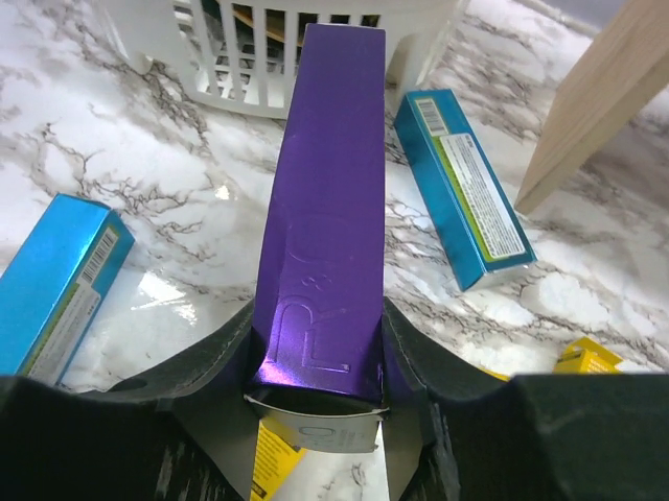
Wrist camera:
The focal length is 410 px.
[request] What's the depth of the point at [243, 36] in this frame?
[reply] I'd estimate 39.4 centimetres.
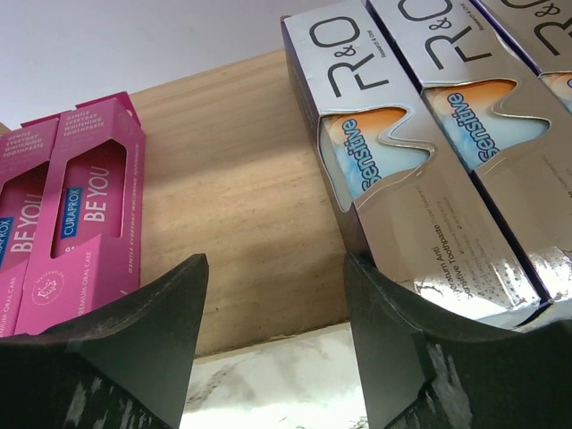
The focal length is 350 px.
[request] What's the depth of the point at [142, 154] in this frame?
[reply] I'd estimate 22.6 centimetres.
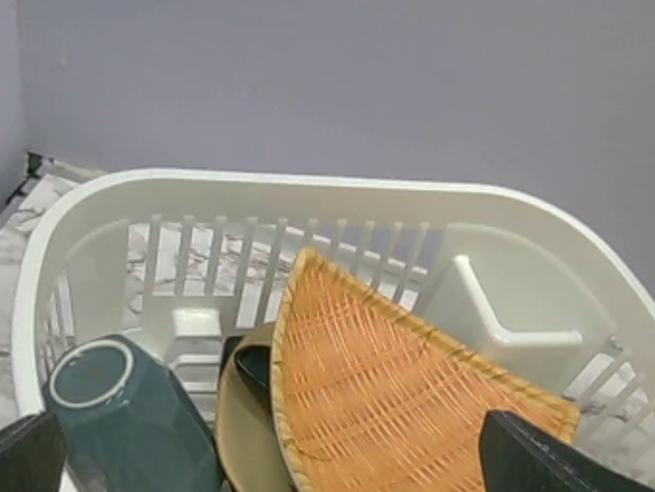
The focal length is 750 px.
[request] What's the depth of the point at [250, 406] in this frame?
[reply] I'd estimate 49.1 centimetres.
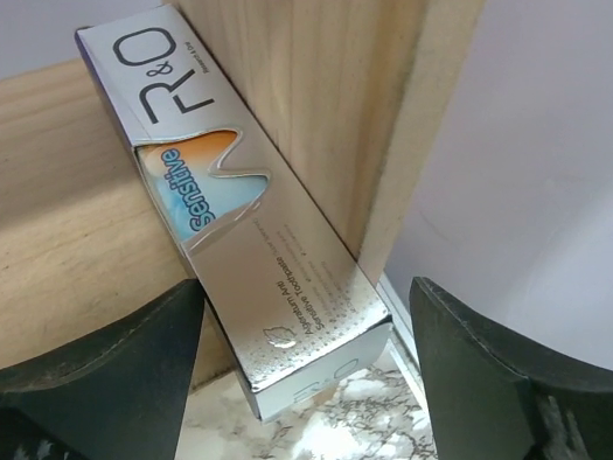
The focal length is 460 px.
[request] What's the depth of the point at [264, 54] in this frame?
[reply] I'd estimate 14.6 centimetres.
